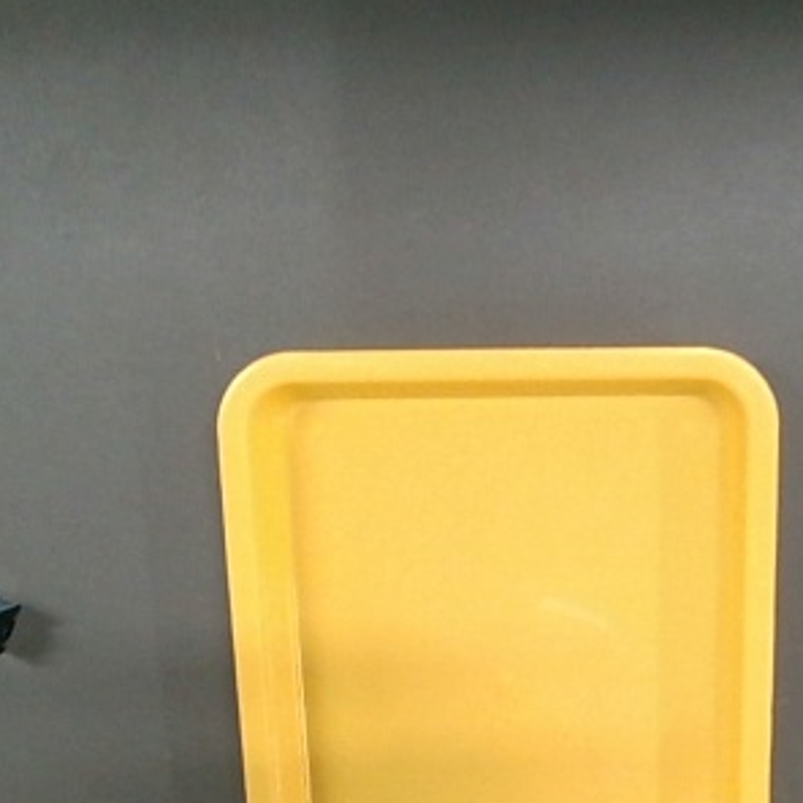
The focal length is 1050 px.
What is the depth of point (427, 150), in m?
0.499
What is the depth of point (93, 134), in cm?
50.2
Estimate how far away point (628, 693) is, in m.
0.547
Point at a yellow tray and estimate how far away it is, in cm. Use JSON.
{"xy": [500, 554], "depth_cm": 53.5}
